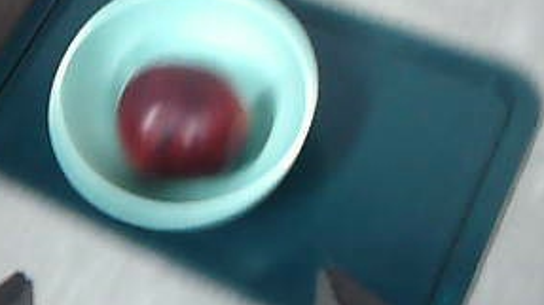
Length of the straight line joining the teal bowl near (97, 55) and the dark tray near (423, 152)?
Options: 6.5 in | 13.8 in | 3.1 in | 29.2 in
6.5 in

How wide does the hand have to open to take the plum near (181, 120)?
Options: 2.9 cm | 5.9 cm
5.9 cm

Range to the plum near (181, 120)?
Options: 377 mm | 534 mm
377 mm

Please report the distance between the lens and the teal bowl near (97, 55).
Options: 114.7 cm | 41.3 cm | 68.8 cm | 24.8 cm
41.3 cm

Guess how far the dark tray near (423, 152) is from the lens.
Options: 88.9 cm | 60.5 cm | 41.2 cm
41.2 cm

